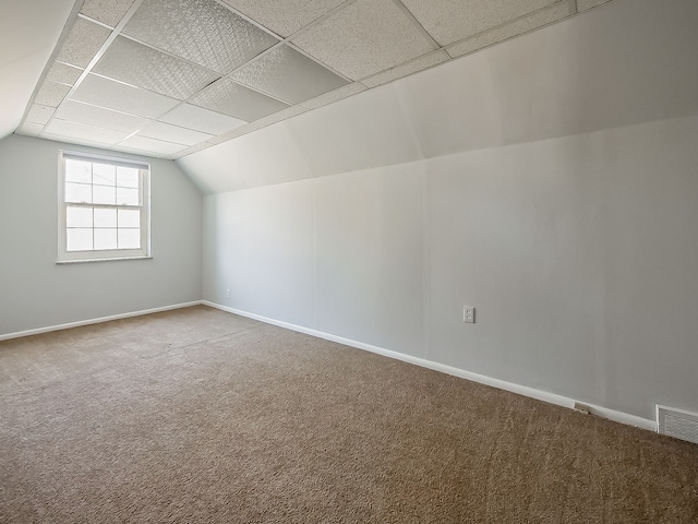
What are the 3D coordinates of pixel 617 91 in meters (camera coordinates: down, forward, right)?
(-1.01, 1.88, 1.59)

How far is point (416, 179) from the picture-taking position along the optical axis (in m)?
2.94

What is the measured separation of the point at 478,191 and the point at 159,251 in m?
4.56

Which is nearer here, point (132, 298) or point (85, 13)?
point (85, 13)

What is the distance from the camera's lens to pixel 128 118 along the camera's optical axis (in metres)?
3.14

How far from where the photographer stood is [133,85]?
8.07 feet

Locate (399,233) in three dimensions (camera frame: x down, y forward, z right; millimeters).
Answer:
(-278, 3061, 487)

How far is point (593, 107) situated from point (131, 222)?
544 cm

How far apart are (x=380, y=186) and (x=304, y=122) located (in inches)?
37.7

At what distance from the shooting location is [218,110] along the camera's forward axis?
2945 mm

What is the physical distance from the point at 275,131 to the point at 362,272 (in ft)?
5.76

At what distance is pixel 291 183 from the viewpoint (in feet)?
13.1

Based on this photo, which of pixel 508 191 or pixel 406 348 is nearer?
pixel 508 191

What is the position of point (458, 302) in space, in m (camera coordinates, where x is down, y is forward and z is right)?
(0.35, 2.74, 0.94)

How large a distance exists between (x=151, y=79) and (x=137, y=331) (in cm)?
296

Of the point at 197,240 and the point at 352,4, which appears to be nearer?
the point at 352,4

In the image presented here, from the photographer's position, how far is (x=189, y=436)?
6.30 ft

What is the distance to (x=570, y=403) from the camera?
7.32ft

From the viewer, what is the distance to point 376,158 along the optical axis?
122 inches

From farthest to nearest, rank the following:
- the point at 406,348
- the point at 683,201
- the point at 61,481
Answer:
the point at 406,348 → the point at 683,201 → the point at 61,481

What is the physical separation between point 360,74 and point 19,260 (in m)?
4.34

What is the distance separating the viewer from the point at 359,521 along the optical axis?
1331 mm

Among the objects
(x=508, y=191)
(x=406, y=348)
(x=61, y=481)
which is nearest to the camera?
(x=61, y=481)
